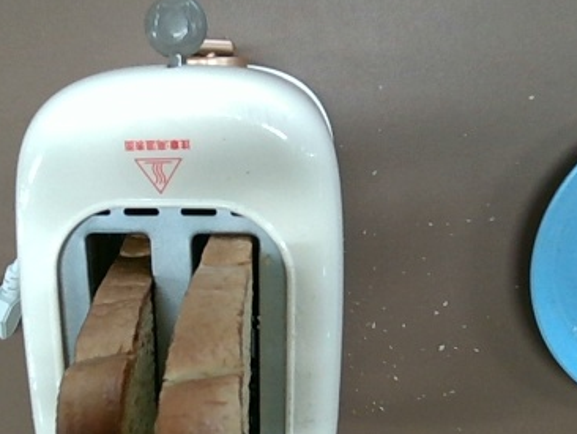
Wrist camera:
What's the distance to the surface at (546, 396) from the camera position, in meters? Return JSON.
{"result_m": 0.412}
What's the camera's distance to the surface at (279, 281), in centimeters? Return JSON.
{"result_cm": 22.8}
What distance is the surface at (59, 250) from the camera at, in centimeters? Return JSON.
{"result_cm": 22.6}
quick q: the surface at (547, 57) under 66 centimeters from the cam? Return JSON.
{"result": true}
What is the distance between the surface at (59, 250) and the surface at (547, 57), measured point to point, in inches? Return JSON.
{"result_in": 11.6}
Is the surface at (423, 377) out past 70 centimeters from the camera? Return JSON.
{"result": false}
